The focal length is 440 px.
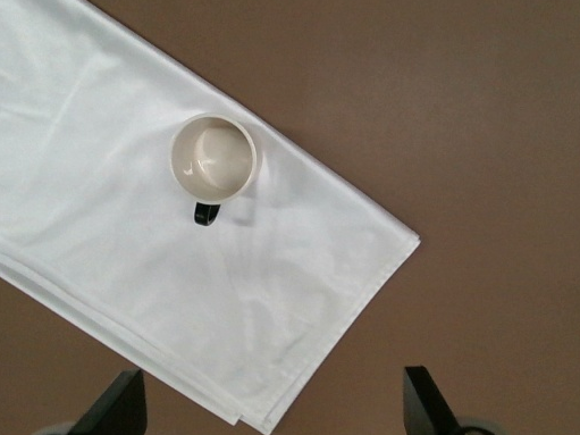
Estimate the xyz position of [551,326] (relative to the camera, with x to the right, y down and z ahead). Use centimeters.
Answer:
(33.4, 13.9, 54.7)

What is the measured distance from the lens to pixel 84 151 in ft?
1.815

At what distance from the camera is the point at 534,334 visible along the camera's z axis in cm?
55.0

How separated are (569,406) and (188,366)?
50.3cm

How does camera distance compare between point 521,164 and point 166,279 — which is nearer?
point 521,164

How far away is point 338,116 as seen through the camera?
526 millimetres

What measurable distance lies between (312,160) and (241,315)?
218mm

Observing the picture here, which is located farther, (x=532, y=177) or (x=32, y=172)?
(x=32, y=172)

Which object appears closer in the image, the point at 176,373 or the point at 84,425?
the point at 84,425

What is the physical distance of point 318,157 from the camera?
21.06 inches

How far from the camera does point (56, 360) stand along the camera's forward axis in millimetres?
598

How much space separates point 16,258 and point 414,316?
52.0cm

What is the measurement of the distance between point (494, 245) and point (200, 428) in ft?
1.501

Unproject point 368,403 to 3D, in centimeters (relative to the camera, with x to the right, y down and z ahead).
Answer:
(10.4, 24.8, 58.1)

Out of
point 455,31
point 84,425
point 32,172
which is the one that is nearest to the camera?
point 84,425

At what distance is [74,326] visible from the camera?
1.926 ft

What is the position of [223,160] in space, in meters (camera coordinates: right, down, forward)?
(-0.082, -0.070, 0.541)

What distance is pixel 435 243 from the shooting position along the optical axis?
0.541m

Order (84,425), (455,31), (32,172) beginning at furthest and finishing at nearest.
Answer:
1. (32,172)
2. (455,31)
3. (84,425)

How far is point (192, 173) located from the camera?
1.775 ft

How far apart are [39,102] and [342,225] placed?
40.3 cm

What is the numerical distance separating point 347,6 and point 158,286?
0.417m

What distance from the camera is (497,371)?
1.841ft
